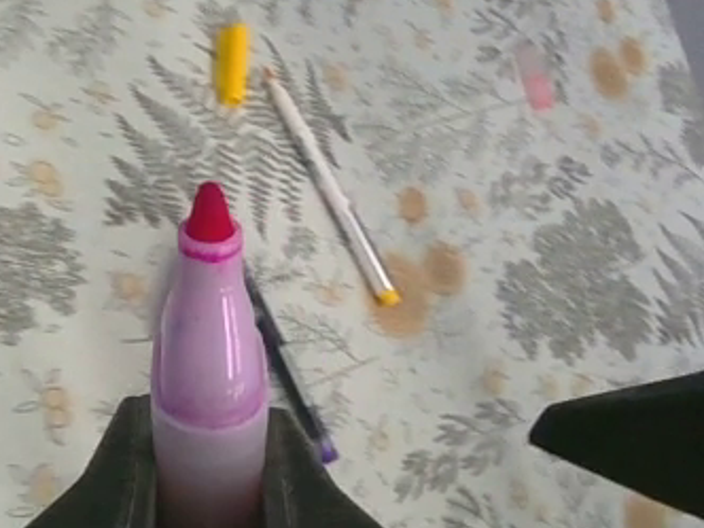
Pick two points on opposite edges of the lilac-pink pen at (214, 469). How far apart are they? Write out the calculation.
Real span ≈ 1.4 cm
Edges: (156, 472), (262, 468)
Span in pixels = √((262 - 156)² + (472 - 468)²) = 106 px
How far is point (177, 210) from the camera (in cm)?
41.7
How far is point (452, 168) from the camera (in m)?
0.52
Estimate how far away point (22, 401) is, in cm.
35.9
